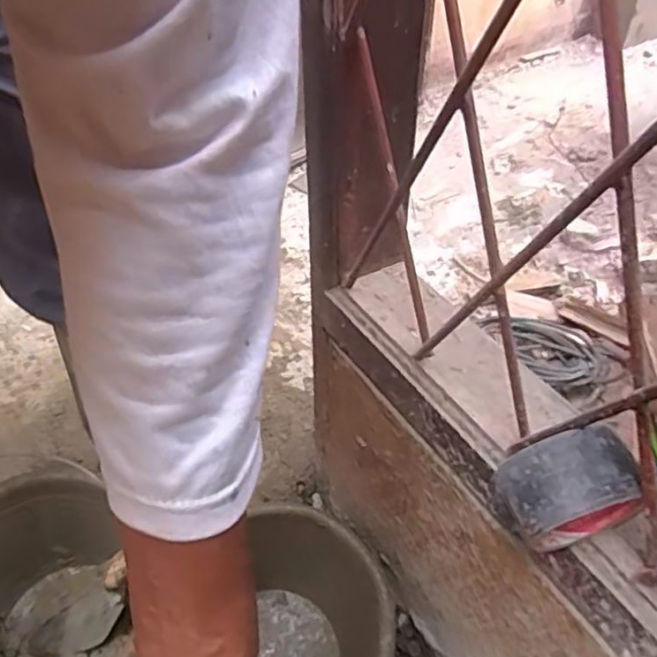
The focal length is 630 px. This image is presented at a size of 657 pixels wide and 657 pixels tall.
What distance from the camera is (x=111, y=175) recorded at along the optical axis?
0.248 metres

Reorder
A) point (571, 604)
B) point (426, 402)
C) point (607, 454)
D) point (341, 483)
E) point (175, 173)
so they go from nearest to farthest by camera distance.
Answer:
1. point (175, 173)
2. point (607, 454)
3. point (571, 604)
4. point (426, 402)
5. point (341, 483)

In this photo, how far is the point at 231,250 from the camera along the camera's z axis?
257 mm

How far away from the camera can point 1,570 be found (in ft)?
2.355

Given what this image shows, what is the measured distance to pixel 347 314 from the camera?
0.580m

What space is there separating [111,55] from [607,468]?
336 mm

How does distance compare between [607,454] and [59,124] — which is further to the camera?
[607,454]

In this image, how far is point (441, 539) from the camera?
56.4cm

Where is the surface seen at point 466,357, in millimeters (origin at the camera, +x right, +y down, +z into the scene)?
(117, 25, 533)

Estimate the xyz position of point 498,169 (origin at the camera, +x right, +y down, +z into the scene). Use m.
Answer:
(0.403, -0.376, 1.492)

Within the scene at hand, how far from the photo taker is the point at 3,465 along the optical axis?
898 mm

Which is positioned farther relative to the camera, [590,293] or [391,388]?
[590,293]

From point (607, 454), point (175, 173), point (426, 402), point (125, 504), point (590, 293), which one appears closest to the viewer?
point (175, 173)

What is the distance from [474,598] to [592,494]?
9.13 inches

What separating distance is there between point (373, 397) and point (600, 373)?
0.494 m

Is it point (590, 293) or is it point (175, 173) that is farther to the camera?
point (590, 293)

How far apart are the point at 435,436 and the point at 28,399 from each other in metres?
0.741

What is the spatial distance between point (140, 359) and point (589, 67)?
6.835 ft

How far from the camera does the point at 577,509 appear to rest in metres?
0.359

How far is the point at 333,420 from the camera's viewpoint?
70.9cm

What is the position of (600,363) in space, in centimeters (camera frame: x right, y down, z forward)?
(40.5, 5.3, 93.6)

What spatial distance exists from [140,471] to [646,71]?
83.03 inches

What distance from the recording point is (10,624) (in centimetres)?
72.6
